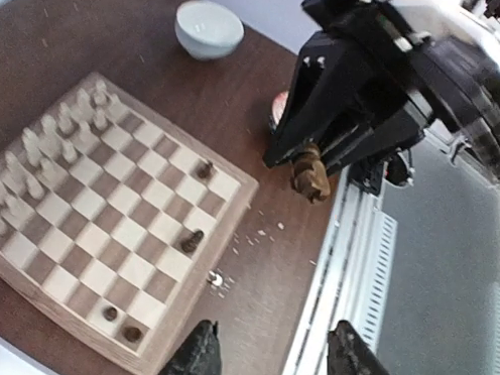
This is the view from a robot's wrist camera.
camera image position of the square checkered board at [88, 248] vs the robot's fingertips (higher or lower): higher
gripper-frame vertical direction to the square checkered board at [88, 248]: down
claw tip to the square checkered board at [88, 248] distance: 300 mm
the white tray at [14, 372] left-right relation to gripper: left
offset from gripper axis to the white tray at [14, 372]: left 262 mm; down 203 mm
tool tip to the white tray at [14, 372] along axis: 54 mm
